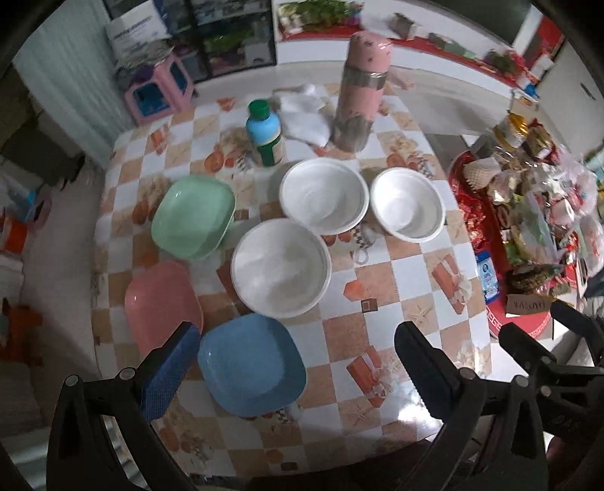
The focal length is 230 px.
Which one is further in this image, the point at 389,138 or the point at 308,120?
the point at 389,138

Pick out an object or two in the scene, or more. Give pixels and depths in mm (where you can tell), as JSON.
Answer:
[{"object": "pink thermos", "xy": [359, 91], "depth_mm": 254}, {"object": "checkered table", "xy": [408, 272], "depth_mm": 334}, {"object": "white cloth", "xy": [306, 118], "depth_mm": 365}, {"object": "green-capped bottle", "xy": [264, 132], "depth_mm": 299}, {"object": "pink stool", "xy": [161, 91]}]

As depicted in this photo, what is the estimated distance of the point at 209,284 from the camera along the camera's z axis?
0.332 metres

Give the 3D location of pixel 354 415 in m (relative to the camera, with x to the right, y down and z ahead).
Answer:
(0.087, 0.237, 0.282)

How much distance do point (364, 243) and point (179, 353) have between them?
0.312 meters

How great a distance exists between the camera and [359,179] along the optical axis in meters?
0.324

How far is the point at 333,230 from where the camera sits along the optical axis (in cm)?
30.6

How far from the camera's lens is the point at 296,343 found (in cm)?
31.2

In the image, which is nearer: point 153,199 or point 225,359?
point 225,359

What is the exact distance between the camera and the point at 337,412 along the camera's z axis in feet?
0.932

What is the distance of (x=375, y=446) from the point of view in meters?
0.264

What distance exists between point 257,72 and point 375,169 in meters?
1.427

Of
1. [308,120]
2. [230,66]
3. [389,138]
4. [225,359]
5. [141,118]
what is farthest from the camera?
[230,66]

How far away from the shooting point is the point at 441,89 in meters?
1.222

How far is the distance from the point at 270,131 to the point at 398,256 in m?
0.272

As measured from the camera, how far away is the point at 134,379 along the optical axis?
0.060m

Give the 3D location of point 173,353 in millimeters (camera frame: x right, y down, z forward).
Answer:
(-50, 39, 80)

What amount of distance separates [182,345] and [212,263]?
0.266 meters
